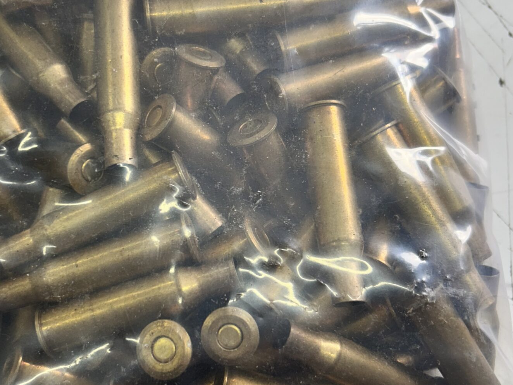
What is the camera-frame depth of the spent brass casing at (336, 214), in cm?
19.8
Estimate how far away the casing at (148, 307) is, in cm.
20.0
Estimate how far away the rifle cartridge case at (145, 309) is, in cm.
20.0
